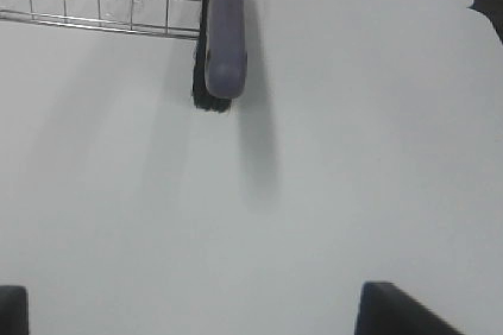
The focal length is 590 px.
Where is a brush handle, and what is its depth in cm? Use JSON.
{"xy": [226, 55], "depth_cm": 41.1}
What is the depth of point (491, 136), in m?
0.568
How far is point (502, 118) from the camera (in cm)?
58.7
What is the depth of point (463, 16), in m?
0.721
